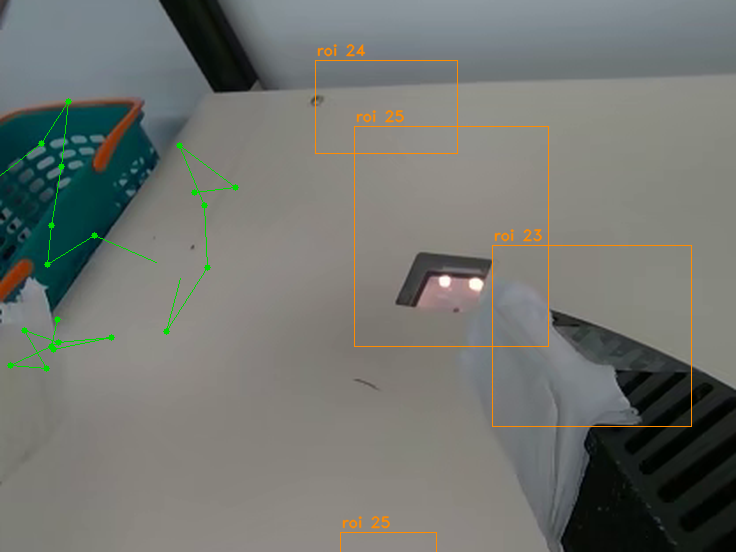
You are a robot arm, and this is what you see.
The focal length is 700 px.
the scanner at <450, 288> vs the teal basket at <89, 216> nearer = scanner
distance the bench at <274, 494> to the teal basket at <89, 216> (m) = 0.397
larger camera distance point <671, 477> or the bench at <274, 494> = bench at <274, 494>
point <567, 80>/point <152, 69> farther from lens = point <152, 69>
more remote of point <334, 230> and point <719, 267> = point <334, 230>
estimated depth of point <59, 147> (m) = 0.904
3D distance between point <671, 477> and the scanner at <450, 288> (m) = 0.447
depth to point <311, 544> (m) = 0.435
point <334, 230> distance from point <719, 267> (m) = 0.293
